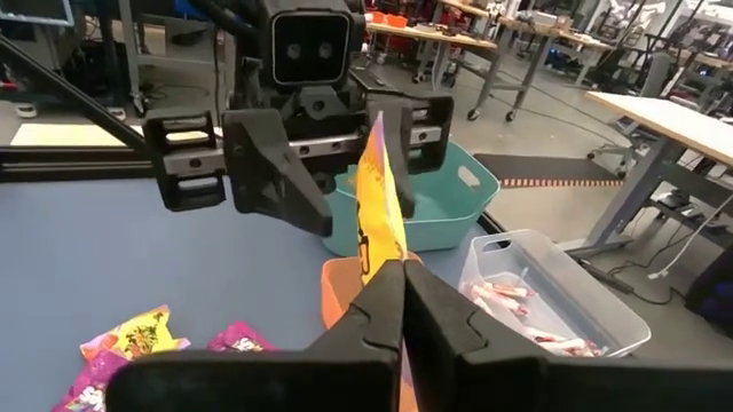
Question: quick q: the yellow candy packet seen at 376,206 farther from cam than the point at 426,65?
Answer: no

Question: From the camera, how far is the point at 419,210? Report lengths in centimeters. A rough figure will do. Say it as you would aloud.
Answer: sixty-seven centimetres

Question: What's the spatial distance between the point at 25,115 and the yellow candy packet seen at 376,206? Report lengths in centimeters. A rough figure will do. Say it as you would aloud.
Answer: two hundred seventy-one centimetres

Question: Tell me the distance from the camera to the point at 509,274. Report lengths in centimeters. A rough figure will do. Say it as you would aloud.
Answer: fifty-seven centimetres

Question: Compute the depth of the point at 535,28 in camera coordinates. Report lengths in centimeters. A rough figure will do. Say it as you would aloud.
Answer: three hundred forty centimetres

